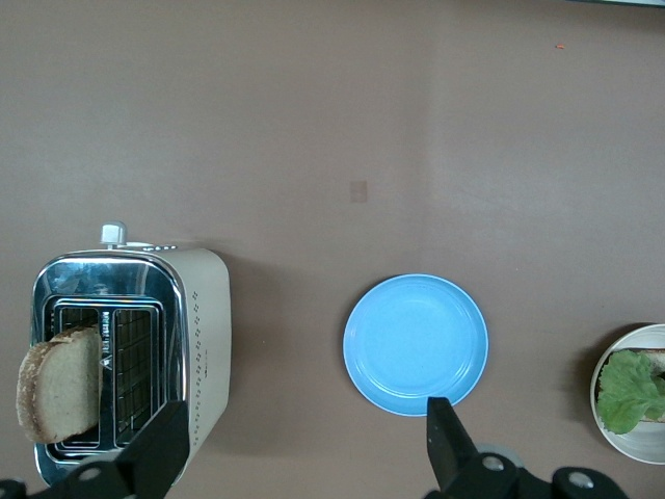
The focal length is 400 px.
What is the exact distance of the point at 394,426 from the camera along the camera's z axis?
0.581 metres

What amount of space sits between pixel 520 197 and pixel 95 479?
1.898 feet

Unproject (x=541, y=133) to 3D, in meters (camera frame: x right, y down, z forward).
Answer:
(0.287, -0.168, 0.558)

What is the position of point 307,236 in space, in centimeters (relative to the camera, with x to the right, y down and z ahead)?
(-4.1, -2.4, 56.8)

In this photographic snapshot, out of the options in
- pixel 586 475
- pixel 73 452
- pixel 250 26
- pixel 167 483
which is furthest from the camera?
pixel 250 26

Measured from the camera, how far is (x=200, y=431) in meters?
0.443

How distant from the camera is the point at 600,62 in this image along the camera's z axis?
21.74 inches

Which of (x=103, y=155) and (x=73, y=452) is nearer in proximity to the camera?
(x=73, y=452)

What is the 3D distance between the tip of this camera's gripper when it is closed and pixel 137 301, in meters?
0.289

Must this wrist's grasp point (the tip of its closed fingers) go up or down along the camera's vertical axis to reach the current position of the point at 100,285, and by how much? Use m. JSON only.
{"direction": "up", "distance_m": 0.032}

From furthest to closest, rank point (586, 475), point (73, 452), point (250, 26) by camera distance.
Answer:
point (250, 26)
point (73, 452)
point (586, 475)

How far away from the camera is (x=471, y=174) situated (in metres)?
0.562

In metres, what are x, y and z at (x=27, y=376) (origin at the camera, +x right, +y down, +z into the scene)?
(-0.269, 0.107, 0.348)

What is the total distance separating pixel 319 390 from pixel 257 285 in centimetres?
17.6

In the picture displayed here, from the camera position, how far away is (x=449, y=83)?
1.820 feet

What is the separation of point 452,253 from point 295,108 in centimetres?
29.8

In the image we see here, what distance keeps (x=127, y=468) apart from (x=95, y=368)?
35.4cm

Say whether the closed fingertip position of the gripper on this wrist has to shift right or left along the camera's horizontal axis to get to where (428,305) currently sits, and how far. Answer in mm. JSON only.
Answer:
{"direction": "right", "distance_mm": 140}

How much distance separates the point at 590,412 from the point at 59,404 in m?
0.667

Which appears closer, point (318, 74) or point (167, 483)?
point (167, 483)

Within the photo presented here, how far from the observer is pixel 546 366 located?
0.576 metres

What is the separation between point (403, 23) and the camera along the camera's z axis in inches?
21.63

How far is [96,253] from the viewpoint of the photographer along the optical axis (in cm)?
39.2

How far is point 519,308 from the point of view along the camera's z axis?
1.876ft

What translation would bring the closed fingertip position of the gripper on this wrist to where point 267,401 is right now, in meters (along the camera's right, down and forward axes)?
(-0.089, 0.152, 0.416)

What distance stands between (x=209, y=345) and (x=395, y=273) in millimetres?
265

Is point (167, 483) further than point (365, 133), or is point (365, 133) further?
point (365, 133)
